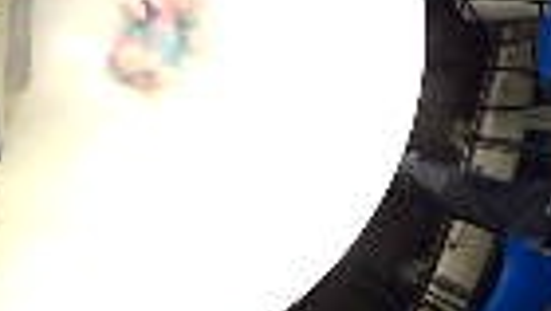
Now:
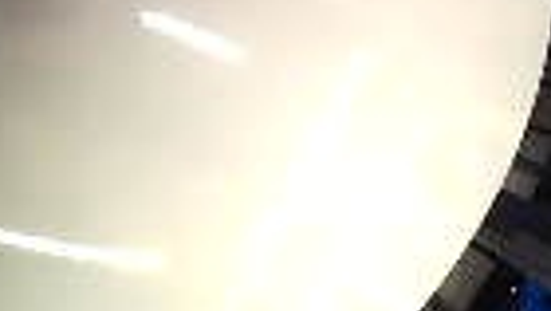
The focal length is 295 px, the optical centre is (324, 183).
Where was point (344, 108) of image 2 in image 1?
[289, 99]
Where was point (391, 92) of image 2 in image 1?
[309, 90]
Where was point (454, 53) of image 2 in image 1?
[339, 68]
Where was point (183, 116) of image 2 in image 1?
[234, 106]
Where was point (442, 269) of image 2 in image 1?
[377, 188]
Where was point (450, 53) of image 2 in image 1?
[336, 68]
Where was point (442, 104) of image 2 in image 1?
[339, 92]
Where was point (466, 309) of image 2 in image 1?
[475, 287]
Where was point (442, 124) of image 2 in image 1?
[342, 101]
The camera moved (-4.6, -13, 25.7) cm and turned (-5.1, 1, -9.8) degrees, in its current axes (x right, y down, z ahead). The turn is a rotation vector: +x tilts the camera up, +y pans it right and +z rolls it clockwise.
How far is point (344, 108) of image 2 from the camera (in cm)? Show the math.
In image 1: (289, 99)
Lens distortion: small
Without the rotation = (289, 99) rotated by (5.1, -1, 9.8) degrees = (300, 64)
Disparity in x = 300 - 344 = -44 px
Pixels from centre = 300 - 324 = -24 px
Depth = (focal length * move right - pixels from centre * move ahead) / disparity = (295 * (-4.6) - (-24) * 25.7) / (-44) = (-1357 - (-616.8)) / (-44) = -740.2 / (-44) = 16.8 cm
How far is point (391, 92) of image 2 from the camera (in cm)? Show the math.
In image 1: (309, 90)
Lens distortion: small
Without the rotation = (309, 90) rotated by (5.1, -1, 9.8) degrees = (322, 59)
Disparity in x = 322 - 391 = -69 px
Pixels from centre = 322 - 324 = -2 px
Depth = (focal length * move right - pixels from centre * move ahead) / disparity = (295 * (-4.6) - (-2) * 25.7) / (-69) = (-1357 - (-51.4)) / (-69) = -1305.6 / (-69) = 18.9 cm
